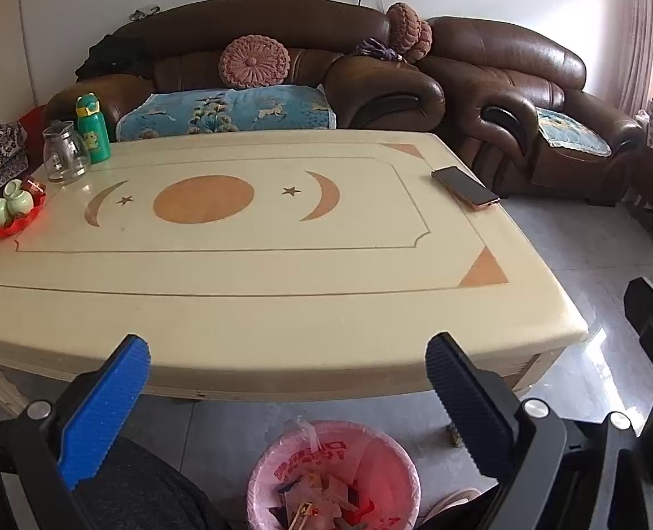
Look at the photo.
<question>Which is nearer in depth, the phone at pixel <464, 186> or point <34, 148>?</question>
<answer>The phone at pixel <464, 186></answer>
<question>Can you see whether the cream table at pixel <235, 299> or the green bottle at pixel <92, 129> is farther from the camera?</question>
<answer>The green bottle</answer>
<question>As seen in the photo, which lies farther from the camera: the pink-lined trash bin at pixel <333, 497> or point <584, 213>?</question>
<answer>Point <584, 213></answer>
